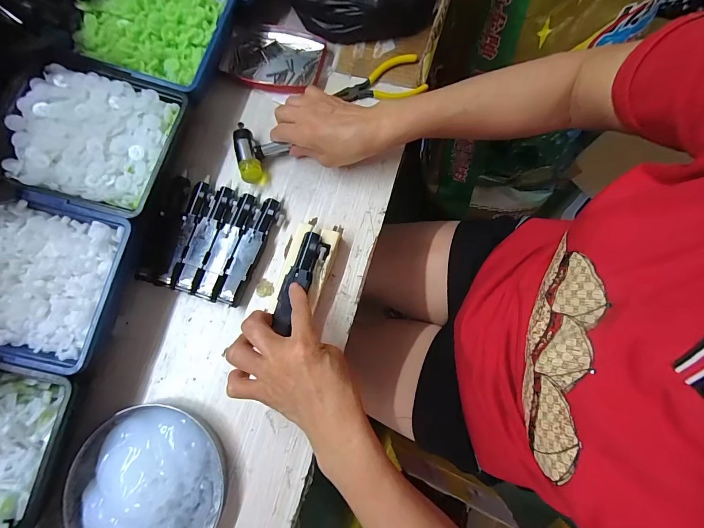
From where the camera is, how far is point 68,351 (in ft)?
0.964

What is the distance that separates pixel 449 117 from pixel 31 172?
41.0cm

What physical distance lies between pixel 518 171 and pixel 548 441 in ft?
2.223

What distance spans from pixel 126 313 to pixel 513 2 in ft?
2.088

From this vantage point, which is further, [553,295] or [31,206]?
[31,206]

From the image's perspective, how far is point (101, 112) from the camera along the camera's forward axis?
1.106 feet

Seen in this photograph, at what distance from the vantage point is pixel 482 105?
0.312 meters

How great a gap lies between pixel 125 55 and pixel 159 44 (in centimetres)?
3.6

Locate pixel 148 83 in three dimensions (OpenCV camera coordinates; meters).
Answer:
(-0.211, -0.188, 0.343)

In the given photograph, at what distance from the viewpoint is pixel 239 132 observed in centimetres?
37.5

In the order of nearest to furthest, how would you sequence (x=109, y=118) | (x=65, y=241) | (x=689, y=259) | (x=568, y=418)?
(x=689, y=259) → (x=568, y=418) → (x=65, y=241) → (x=109, y=118)

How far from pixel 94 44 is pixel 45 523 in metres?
0.480

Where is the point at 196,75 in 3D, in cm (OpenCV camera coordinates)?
(-16.8, -20.4, 35.7)

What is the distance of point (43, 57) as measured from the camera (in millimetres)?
328

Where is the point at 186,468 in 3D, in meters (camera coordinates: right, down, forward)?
(-0.153, 0.188, 0.305)

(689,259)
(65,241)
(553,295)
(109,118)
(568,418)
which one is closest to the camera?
(689,259)

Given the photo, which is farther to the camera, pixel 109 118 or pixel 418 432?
pixel 418 432

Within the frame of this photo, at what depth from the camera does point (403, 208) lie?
39.34 inches

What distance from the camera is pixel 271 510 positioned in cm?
30.5

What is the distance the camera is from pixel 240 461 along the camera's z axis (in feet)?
1.047

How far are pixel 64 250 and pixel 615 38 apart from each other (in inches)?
30.13

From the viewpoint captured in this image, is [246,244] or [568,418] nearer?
[568,418]

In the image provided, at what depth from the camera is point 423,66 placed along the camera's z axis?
15.36 inches
